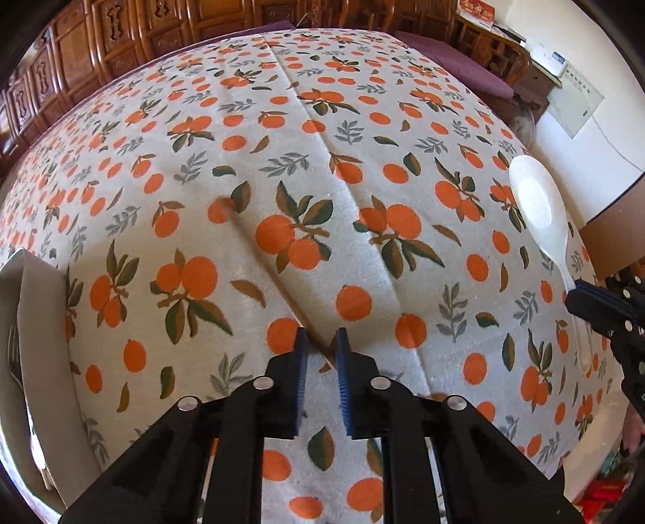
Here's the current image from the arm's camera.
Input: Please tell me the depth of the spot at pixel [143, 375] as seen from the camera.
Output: 0.113 metres
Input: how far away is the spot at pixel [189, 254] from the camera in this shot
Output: 0.142 metres
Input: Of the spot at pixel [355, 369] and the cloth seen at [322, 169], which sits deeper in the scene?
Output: the cloth seen at [322, 169]
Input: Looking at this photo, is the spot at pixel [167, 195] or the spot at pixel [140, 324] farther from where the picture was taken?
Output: the spot at pixel [167, 195]
